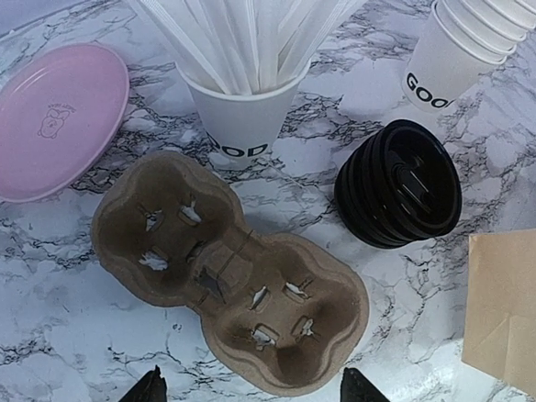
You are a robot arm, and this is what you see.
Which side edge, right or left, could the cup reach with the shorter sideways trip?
right
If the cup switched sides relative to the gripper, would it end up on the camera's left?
yes
